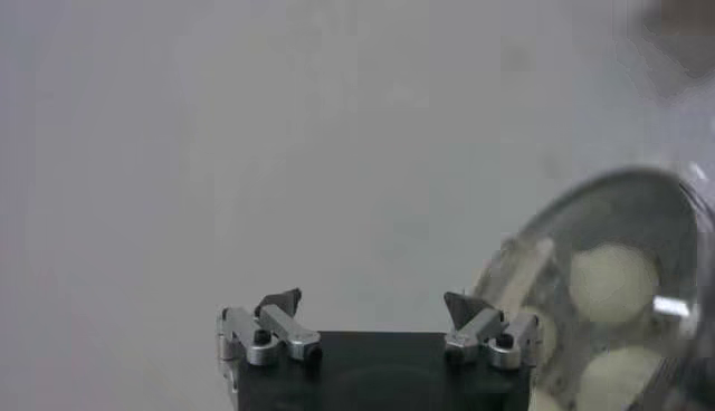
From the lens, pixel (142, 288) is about 59.9 cm away.
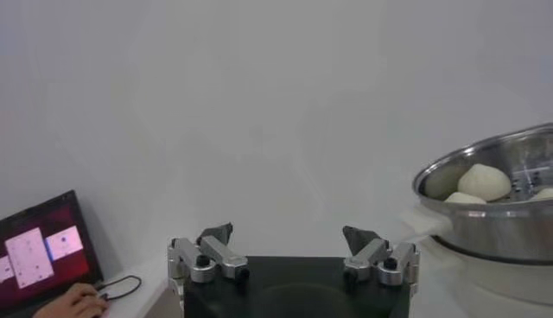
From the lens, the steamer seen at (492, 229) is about 32.6 cm away.
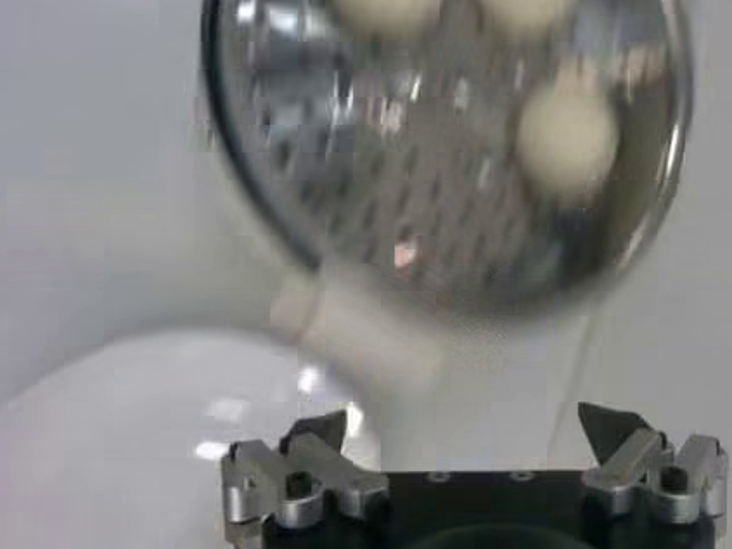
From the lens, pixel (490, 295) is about 34.0 cm away.
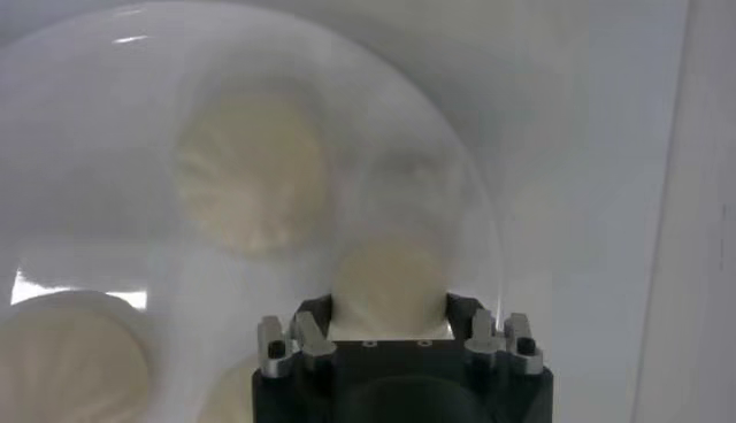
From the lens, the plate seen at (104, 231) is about 18.8 cm away.
